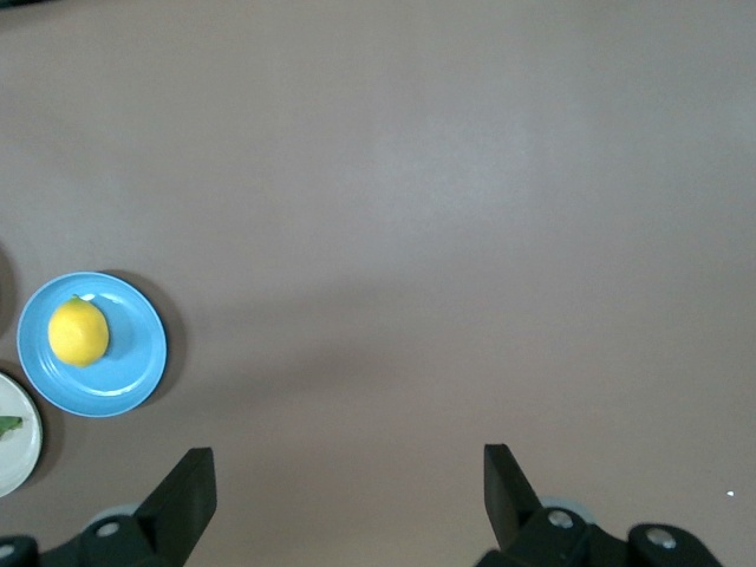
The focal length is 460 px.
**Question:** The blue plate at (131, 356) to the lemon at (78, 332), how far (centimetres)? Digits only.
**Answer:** 7.5

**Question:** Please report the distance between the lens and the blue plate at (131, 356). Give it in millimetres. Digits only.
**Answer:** 618

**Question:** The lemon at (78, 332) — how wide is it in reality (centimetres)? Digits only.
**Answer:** 7.9

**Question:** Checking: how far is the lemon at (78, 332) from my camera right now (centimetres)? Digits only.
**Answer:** 56.6

